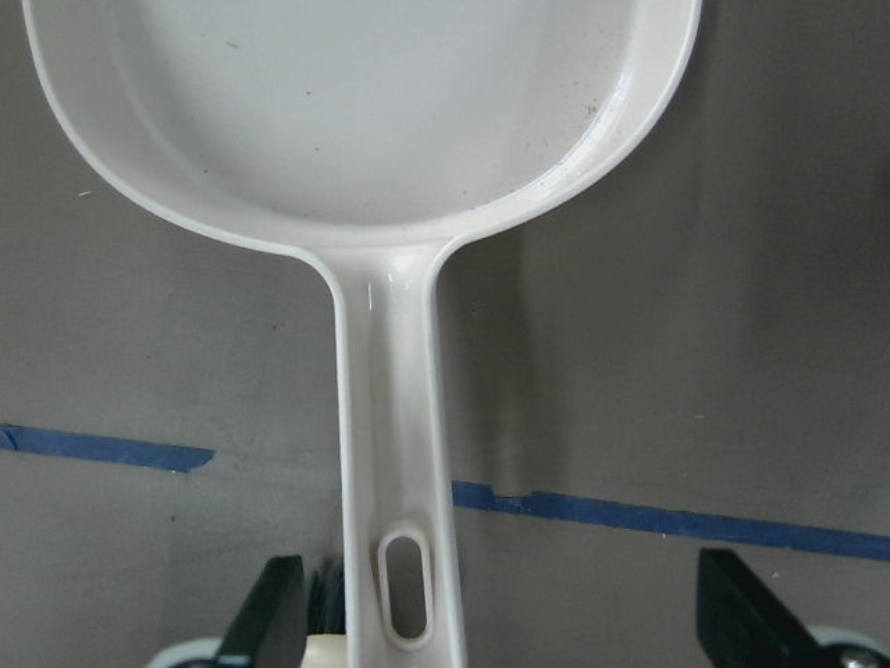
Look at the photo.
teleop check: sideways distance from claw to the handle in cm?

Left: 3.0 cm.

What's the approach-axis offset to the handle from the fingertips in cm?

2.3 cm.

